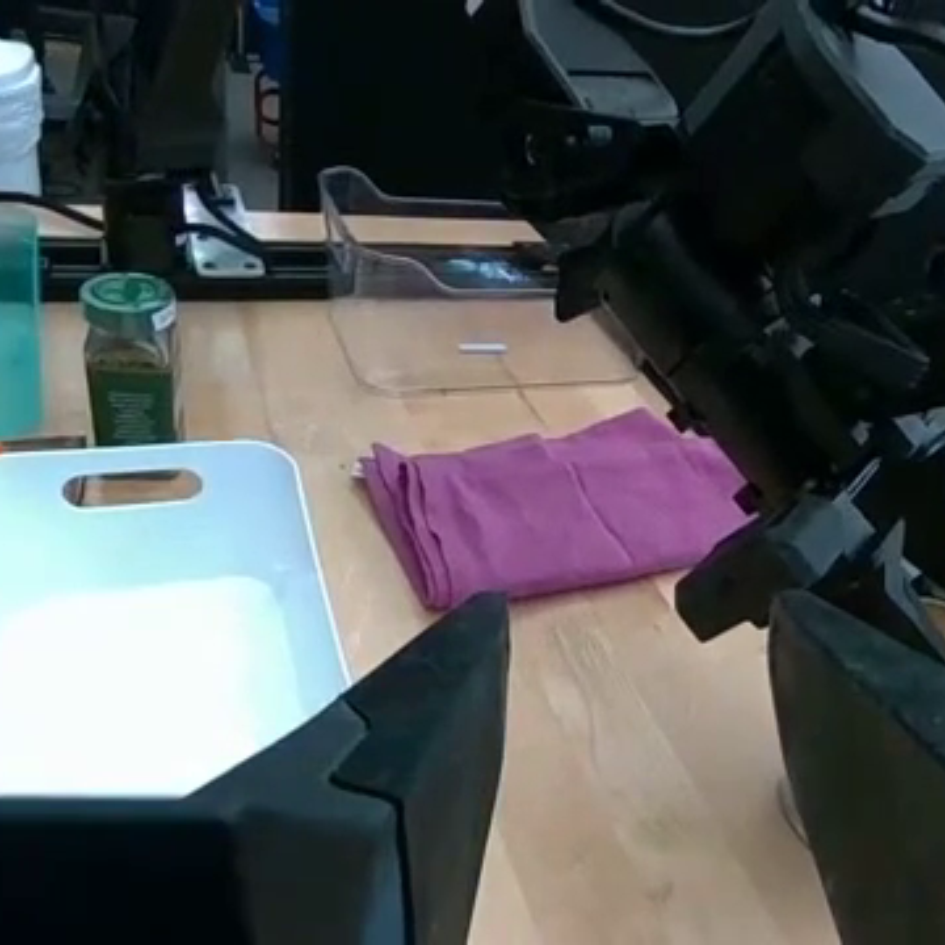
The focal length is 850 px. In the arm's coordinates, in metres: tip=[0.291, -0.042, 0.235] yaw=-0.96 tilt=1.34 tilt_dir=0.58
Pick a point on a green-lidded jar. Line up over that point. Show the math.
Green-lidded jar: at (132, 355)
Where the gripper would land: below the picture
Offset right in the picture ≈ -0.208 m
Offset up in the picture ≈ 0.314 m
Picture right, in the arm's axes = (cos(yaw), sin(yaw)) = (cos(-0.96), sin(-0.96)) = (0.574, -0.819)
Picture up, in the arm's axes = (-sin(yaw), cos(yaw)) = (0.819, 0.574)
Move = offset right × picture right + offset up × picture up = -0.208 × (0.574, -0.819) + 0.314 × (0.819, 0.574) = (0.138, 0.351) m
New position = tip + move = (0.291, -0.042) + (0.138, 0.351) = (0.429, 0.309) m
Length of the move = √(0.138² + 0.351²) = 0.377 m
Lined up to begin with (within 0.02 m)? 0.377 ≥ 0.02, so no
